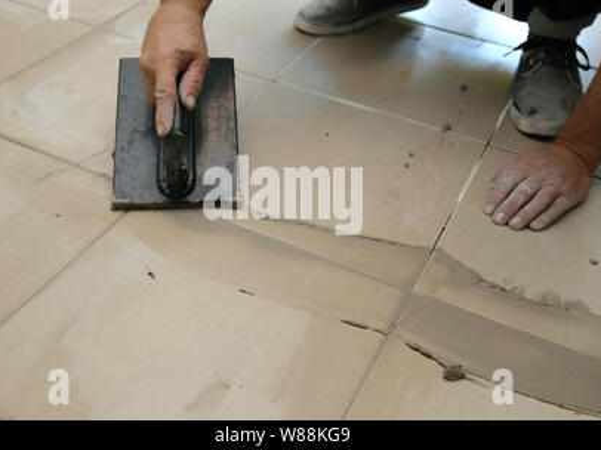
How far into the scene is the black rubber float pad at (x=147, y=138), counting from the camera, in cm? 97.9 cm.
